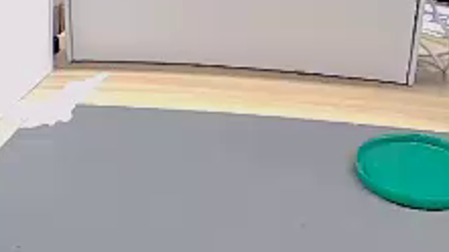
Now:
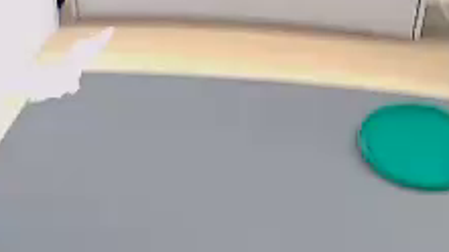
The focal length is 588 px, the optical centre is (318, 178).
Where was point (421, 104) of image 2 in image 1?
[418, 136]
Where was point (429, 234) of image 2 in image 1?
[433, 246]
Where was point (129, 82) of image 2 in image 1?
[121, 114]
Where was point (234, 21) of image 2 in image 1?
[228, 68]
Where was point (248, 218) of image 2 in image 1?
[243, 230]
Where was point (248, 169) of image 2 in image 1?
[243, 188]
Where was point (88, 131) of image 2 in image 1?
[79, 153]
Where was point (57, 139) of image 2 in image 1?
[48, 159]
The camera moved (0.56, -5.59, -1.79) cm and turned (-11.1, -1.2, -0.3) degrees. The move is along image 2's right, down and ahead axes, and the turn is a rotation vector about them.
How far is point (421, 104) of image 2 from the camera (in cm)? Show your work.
Match in image 1: (418, 136)
Lens distortion: small
With the camera's turn undone = (418, 136) rotated by (11.1, 1.2, 0.3) degrees = (435, 19)
Parallax in y = 19 − 104 = -85 px
Pixels from centre = 19 − 178 = -159 px
Depth = (focal length × move down − pixels from centre × move ahead) ÷ parallax = (588 × (-5.59) − (-159) × (-1.79)) ÷ (-85) = (-3286.92 − 284.61) ÷ (-85) = -3571.53 ÷ (-85) = 42.0 cm
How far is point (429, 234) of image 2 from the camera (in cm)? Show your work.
Match in image 1: (433, 246)
Lens distortion: small
With the camera's turn undone = (433, 246) rotated by (11.1, 1.2, 0.3) degrees = (445, 132)
Parallax in y = 132 − 234 = -102 px
Pixels from centre = 132 − 178 = -46 px
Depth = (focal length × move down − pixels from centre × move ahead) ÷ parallax = (588 × (-5.59) − (-46) × (-1.79)) ÷ (-102) = (-3286.92 − 82.34) ÷ (-102) = -3369.26 ÷ (-102) = 33.0 cm
